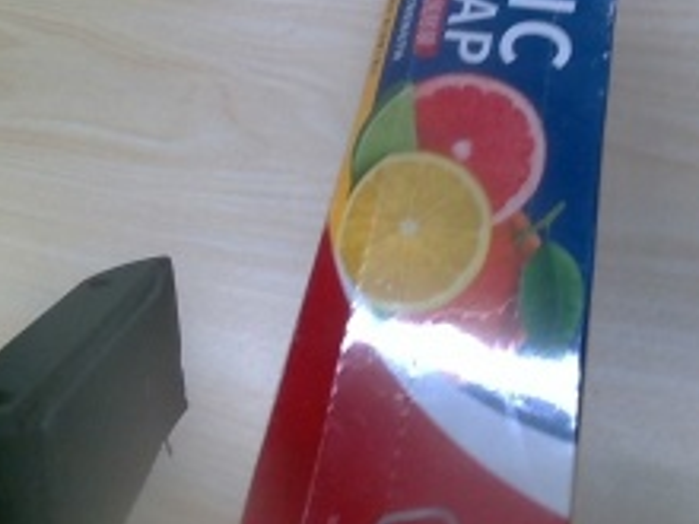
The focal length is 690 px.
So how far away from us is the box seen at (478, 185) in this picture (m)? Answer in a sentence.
Measured from the camera, the box seen at (478, 185) is 0.122 m away.

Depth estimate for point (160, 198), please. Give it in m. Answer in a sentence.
The z-distance from the camera to point (160, 198) is 0.211 m.

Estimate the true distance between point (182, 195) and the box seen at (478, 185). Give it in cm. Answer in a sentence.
Point (182, 195) and the box seen at (478, 185) are 11.4 cm apart.

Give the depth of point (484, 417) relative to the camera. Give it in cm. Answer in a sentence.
Point (484, 417) sits 10.4 cm from the camera.

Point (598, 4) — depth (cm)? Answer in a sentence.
The camera sees point (598, 4) at a depth of 13.4 cm.

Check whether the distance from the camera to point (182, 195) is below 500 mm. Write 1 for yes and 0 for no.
1

